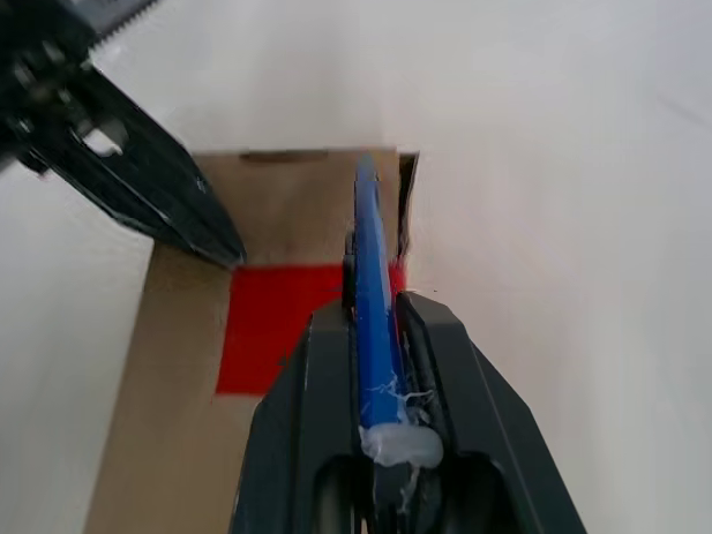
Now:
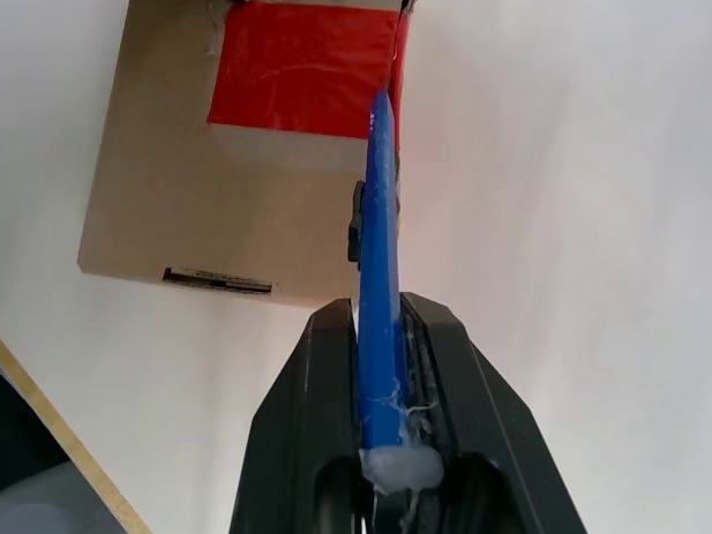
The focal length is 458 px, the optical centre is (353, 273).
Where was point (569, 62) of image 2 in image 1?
[569, 269]
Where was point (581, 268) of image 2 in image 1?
[637, 490]
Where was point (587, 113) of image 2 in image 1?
[600, 316]
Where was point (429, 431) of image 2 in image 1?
on the gripper
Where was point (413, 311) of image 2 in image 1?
on the gripper
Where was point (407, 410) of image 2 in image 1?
on the gripper
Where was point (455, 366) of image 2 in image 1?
on the gripper
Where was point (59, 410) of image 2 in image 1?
out of view
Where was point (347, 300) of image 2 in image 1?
on the gripper
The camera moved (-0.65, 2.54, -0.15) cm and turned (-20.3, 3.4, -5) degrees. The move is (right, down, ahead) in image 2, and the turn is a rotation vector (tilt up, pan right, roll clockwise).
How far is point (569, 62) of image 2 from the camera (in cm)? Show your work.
Match in image 1: (569, 269)
Lens distortion: small
Corrected for the turn = (569, 269) rotated by (20.3, -3.4, 5) degrees = (555, 121)
Disparity in y = 121 - 62 = 59 px
Pixels from centre = 121 - 273 = -152 px
Depth = (focal length * move down - pixels from centre * move ahead) / disparity = (458 * 2.54 - (-152) * (-0.15)) / 59 = (1163.32 - 22.8) / 59 = 1140.52 / 59 = 19.3 cm
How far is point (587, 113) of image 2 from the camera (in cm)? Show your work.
Match in image 1: (600, 316)
Lens distortion: small
Corrected for the turn = (600, 316) rotated by (20.3, -3.4, 5) degrees = (573, 173)
Disparity in y = 173 - 113 = 60 px
Pixels from centre = 173 - 273 = -100 px
Depth = (focal length * move down - pixels from centre * move ahead) / disparity = (458 * 2.54 - (-100) * (-0.15)) / 60 = (1163.32 - 15) / 60 = 1148.32 / 60 = 19.1 cm
